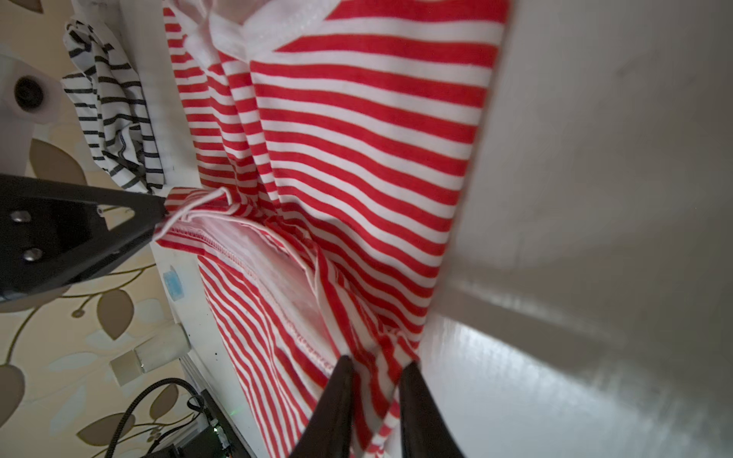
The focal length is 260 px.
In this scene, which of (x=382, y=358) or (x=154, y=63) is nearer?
(x=382, y=358)

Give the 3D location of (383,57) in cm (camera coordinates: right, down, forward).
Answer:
(0.3, -4.8, 7.9)

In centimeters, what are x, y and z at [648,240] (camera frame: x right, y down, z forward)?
(6.6, 0.4, 6.2)

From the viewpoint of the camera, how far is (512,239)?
82mm

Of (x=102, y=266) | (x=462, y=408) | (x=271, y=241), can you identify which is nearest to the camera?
(x=462, y=408)

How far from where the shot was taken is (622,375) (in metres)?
0.073

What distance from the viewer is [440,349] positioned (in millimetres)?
112

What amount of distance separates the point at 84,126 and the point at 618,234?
61.4 centimetres

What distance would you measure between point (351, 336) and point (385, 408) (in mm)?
33

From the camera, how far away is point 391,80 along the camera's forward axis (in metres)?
0.080

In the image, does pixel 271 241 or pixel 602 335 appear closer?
pixel 602 335

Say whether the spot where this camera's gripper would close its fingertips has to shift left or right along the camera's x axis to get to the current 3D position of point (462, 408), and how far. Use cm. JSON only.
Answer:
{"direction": "right", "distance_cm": 4.0}

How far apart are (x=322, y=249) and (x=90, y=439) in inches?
35.09

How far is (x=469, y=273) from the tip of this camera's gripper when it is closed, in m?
0.049

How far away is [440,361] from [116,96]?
1.301ft

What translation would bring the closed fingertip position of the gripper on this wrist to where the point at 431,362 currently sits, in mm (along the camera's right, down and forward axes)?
(27, 10, 23)

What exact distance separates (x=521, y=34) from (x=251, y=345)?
0.218 metres

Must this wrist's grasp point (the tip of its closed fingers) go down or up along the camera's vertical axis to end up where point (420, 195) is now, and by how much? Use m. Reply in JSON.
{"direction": "up", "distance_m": 0.059}

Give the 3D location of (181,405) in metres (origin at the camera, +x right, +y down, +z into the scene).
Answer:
(-0.548, 0.483, 0.724)

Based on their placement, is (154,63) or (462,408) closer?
(462,408)

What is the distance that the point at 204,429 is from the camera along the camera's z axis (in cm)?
47.8

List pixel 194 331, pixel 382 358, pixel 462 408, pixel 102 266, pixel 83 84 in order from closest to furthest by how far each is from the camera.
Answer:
pixel 382 358 → pixel 462 408 → pixel 102 266 → pixel 83 84 → pixel 194 331

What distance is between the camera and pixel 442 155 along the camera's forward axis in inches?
3.14

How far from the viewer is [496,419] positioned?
10.3cm

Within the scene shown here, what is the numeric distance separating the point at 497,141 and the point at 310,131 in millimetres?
73

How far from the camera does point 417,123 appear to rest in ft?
0.264

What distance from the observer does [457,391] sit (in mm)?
112
